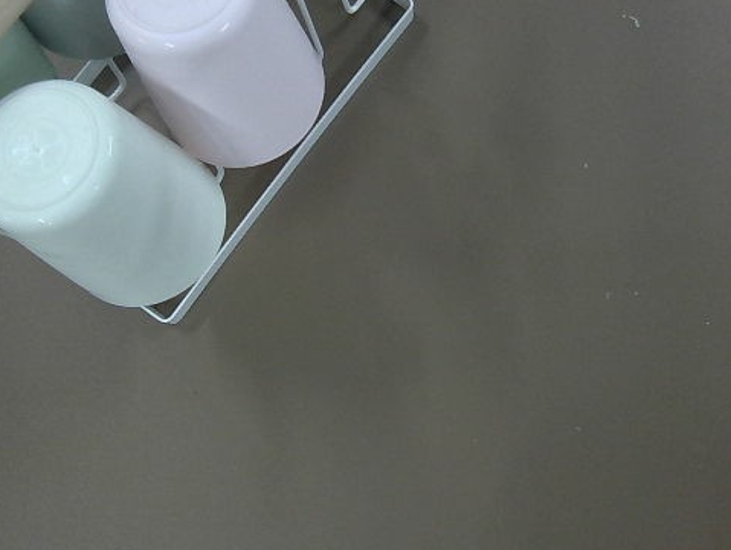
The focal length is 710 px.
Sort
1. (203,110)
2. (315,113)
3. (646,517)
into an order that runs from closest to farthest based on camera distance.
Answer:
(203,110) → (315,113) → (646,517)

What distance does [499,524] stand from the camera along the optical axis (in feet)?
1.218

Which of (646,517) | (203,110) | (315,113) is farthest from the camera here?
(646,517)

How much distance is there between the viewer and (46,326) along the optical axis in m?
0.396

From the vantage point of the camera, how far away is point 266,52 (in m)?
0.275

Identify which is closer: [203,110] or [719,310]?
[203,110]

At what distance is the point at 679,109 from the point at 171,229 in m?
0.287

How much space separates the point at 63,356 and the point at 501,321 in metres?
0.240

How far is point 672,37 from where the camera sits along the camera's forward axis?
40.1 cm

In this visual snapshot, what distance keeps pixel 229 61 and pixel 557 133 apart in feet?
0.677

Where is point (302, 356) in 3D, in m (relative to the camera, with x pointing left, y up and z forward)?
(0.034, -0.044, 0.387)

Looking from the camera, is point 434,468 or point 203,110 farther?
point 434,468

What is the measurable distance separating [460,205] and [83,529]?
26.6cm

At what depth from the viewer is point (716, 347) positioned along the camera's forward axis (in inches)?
14.86

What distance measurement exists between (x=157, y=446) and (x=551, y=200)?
253 millimetres

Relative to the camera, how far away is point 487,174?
15.57 inches

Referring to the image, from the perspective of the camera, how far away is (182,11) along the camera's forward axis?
253 millimetres

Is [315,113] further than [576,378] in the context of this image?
No

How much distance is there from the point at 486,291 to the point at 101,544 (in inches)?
9.64

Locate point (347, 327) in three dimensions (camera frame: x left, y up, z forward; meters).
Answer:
(0.010, -0.029, 0.388)

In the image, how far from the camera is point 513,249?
389 millimetres

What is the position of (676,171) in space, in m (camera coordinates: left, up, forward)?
(-0.173, 0.057, 0.391)

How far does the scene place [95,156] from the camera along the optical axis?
0.804 ft
